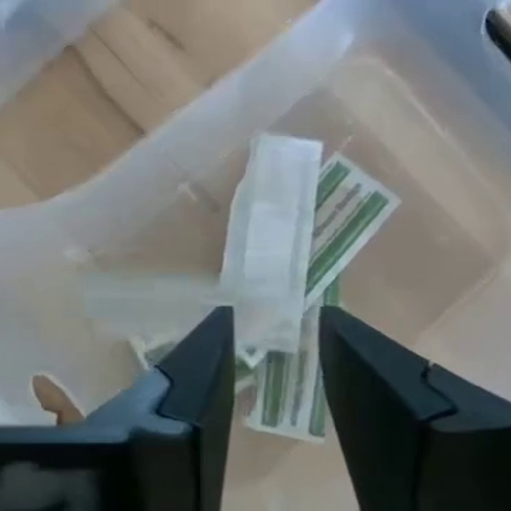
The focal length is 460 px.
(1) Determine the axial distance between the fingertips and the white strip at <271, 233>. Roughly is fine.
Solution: Approx. 3 inches.
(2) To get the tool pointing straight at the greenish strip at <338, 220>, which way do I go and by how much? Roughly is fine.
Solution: Move 1 inch to the right and 0 inches up.
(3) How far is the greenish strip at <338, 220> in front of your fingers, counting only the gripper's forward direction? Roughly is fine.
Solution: 3 inches ahead.
